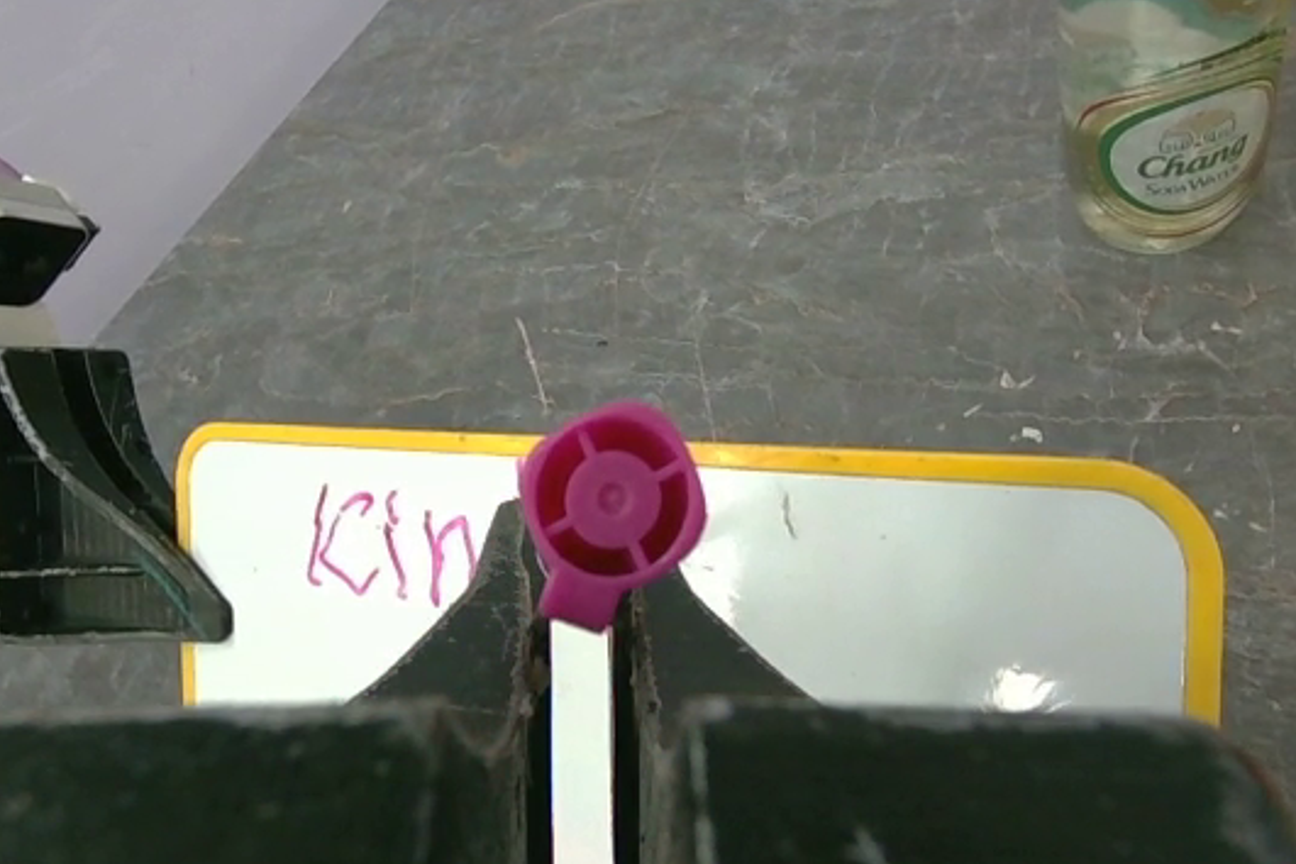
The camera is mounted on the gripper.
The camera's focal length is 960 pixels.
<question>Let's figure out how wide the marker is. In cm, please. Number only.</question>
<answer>1.6</answer>
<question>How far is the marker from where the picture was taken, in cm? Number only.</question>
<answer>8.8</answer>
